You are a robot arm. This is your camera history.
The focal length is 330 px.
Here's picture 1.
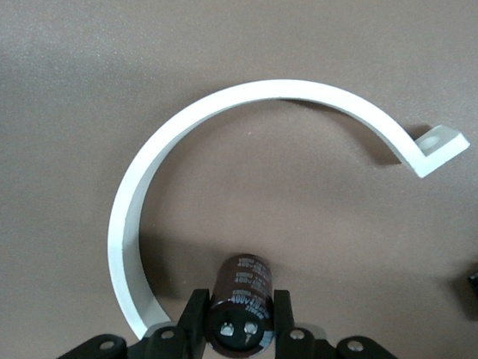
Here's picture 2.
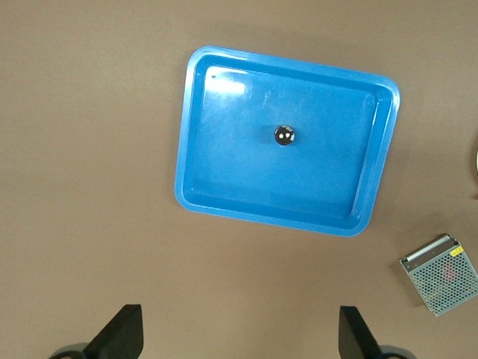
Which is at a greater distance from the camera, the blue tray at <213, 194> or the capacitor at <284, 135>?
Farther: the blue tray
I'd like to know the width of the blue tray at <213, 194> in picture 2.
I'd put it at 335 mm.
